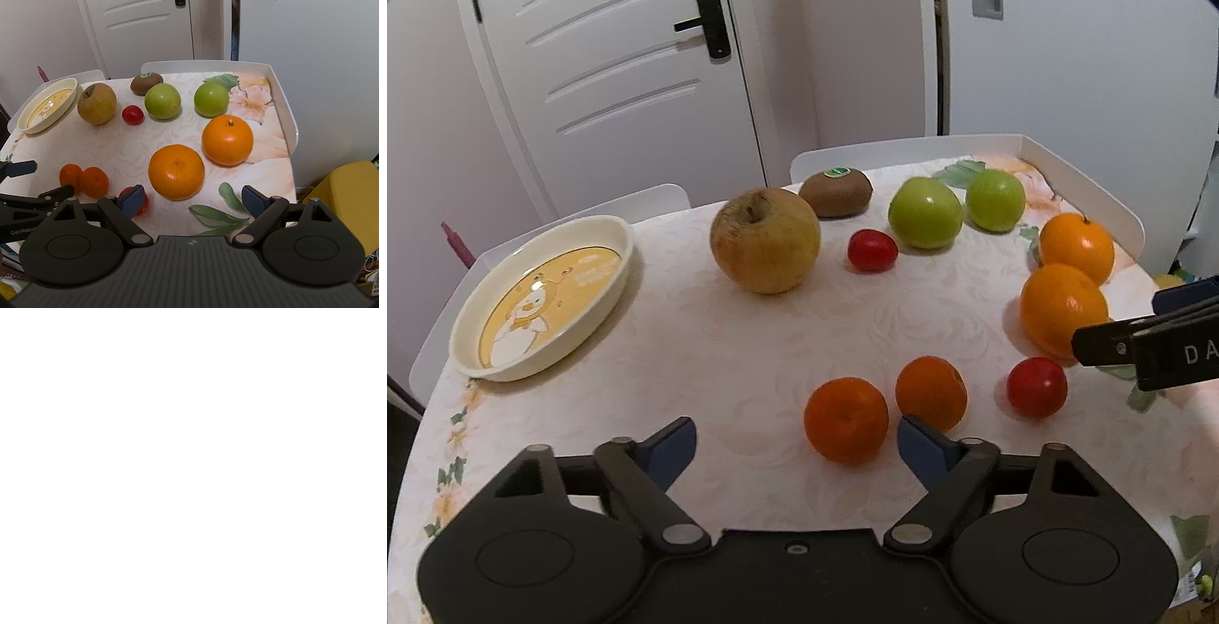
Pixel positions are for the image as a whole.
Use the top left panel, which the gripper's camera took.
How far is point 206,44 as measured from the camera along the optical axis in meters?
1.06

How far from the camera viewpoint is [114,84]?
0.36m

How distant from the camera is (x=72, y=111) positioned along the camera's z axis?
318mm

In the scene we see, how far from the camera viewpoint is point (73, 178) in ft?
0.59

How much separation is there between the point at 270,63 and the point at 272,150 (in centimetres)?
27.1

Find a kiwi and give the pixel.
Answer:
(147, 83)

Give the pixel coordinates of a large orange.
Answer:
(176, 172)

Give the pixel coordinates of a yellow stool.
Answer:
(353, 196)

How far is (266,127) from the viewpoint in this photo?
244mm

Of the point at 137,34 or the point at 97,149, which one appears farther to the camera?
the point at 137,34

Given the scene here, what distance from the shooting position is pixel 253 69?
0.31 metres

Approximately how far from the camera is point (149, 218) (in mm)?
174

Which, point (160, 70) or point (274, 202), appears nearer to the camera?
point (274, 202)

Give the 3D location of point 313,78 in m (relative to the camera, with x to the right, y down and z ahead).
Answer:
(0.328, -0.181, 0.368)

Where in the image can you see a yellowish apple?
(97, 103)

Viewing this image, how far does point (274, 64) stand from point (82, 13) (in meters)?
1.39

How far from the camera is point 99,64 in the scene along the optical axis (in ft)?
4.04

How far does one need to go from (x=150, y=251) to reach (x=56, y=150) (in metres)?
0.30

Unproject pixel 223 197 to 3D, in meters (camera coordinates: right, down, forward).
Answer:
(0.034, 0.056, 0.184)

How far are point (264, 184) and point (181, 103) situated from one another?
0.18m

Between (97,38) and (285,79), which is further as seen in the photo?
(97,38)
